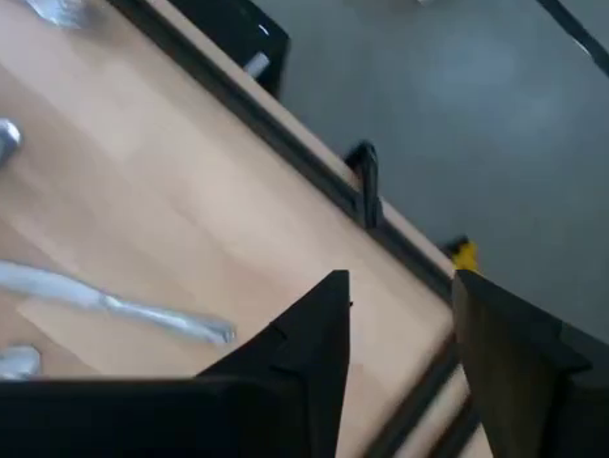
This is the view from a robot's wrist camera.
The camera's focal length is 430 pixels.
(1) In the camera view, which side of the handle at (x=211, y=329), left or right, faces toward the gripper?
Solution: right
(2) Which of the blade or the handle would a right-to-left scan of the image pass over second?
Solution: the blade
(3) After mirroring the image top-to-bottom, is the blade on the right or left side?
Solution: left
